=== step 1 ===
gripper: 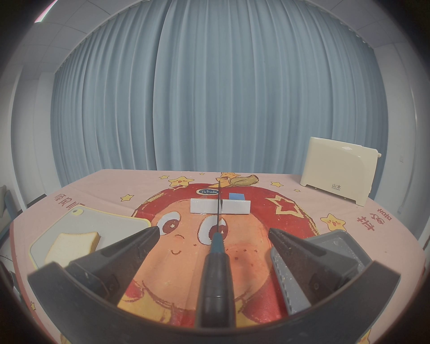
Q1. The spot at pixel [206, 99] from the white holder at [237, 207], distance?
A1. 84.6 cm

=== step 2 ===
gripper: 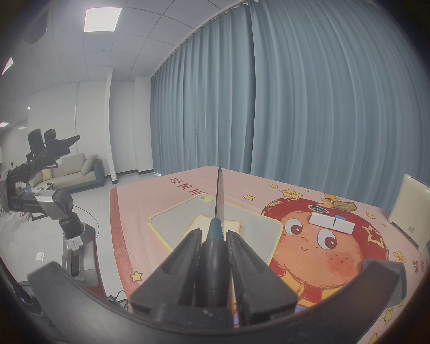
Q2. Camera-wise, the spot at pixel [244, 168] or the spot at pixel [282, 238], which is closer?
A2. The spot at pixel [282, 238]

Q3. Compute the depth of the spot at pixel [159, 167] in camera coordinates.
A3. 284.1 cm

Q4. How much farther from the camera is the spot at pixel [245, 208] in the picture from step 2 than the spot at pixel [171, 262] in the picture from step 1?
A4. 18.3 cm

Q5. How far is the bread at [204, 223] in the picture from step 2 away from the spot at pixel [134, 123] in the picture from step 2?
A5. 349.9 cm

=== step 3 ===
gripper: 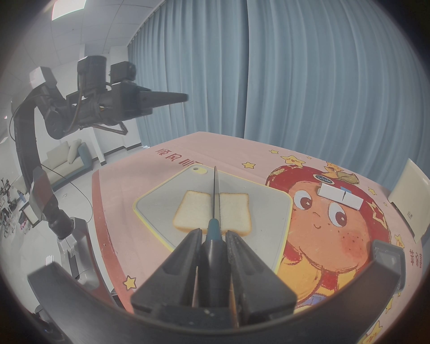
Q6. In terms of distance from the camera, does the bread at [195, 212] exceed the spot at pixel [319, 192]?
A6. No

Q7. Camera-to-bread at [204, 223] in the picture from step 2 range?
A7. 22.7 cm

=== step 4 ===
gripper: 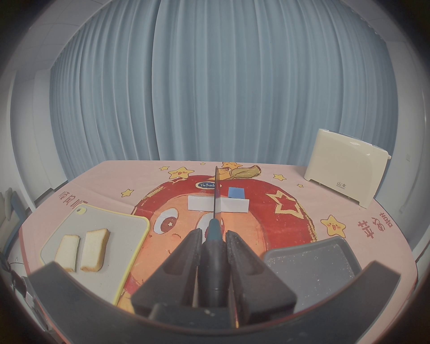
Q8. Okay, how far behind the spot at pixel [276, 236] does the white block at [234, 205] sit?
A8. 5.1 cm

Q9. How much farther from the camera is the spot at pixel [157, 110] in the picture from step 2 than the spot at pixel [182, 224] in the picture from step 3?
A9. 220.3 cm

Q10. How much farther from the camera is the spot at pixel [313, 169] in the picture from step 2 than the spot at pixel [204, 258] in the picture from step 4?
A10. 65.5 cm

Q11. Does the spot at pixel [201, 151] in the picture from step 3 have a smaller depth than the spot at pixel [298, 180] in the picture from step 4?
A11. No

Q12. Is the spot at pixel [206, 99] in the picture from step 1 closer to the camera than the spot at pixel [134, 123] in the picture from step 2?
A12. Yes

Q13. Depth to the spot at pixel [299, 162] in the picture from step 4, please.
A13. 88.8 cm

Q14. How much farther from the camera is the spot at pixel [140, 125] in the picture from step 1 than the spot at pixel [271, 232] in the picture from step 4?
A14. 69.7 cm

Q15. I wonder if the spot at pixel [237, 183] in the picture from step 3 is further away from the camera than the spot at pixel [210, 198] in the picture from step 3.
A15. Yes

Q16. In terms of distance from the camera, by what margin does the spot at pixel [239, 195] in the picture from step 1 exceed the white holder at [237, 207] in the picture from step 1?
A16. 7.0 cm

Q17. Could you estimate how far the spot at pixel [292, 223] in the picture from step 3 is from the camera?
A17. 15.6 cm

